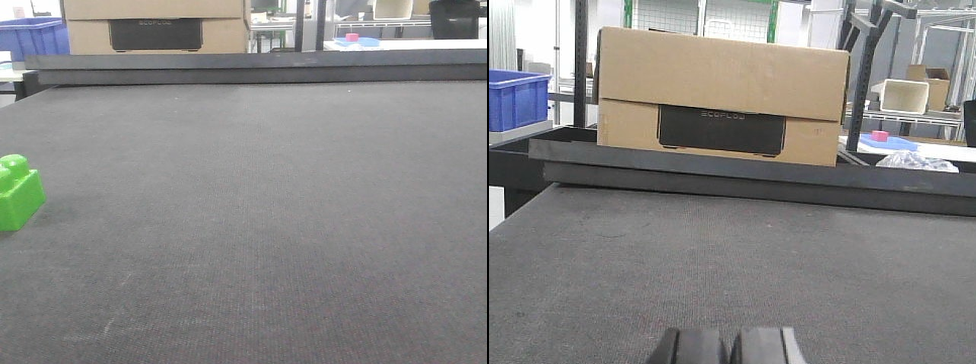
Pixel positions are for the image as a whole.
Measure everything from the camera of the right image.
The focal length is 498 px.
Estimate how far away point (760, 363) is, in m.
0.097
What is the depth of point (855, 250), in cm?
71.0
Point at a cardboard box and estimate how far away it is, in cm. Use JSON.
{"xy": [717, 93], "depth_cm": 91.3}
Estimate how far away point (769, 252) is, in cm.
67.2
